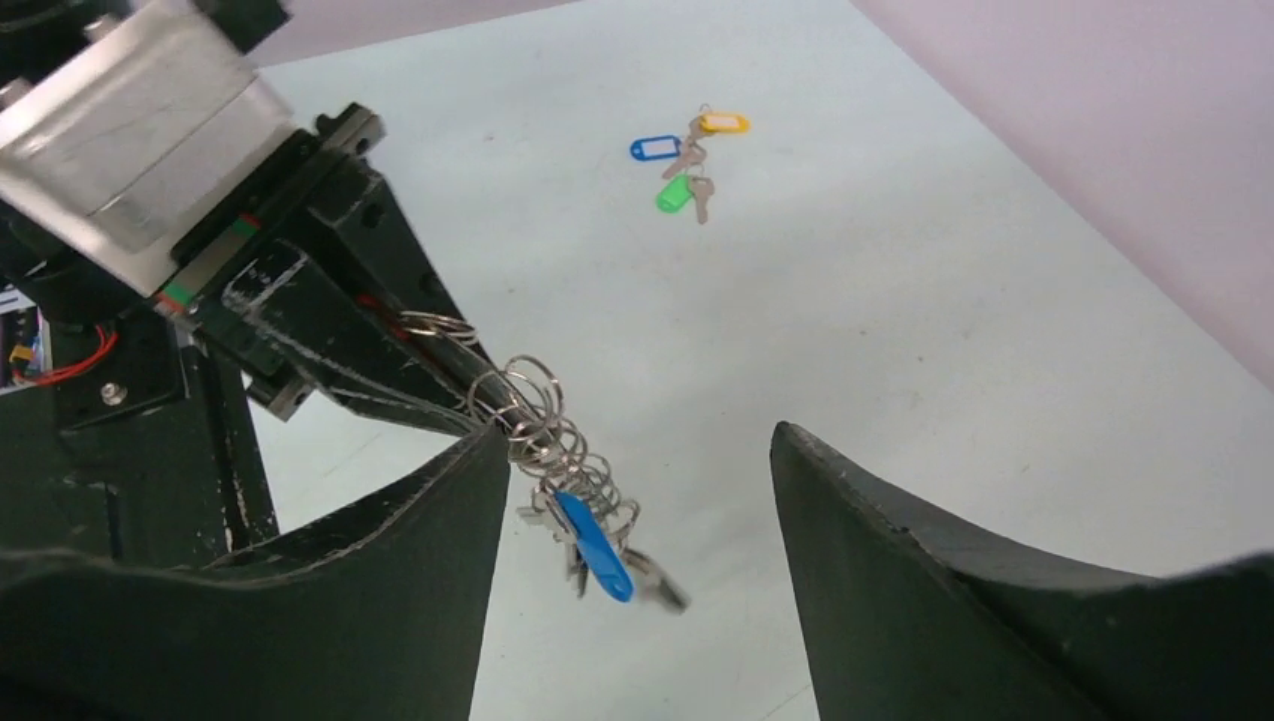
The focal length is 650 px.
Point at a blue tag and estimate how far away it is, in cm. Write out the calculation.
Location: (652, 149)
Edges: (630, 150), (679, 146)
Size in pixels = √((679 − 630)² + (150 − 146)²) = 49 px
True size ≈ 4.6 cm
Distance = focal length × true size ÷ size in pixels = 650 × 4.6 ÷ 49 = 61.0 cm
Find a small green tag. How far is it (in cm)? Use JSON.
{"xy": [675, 196], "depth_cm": 56.1}
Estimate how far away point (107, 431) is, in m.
0.409
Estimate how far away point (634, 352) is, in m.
0.477
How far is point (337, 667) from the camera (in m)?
0.066
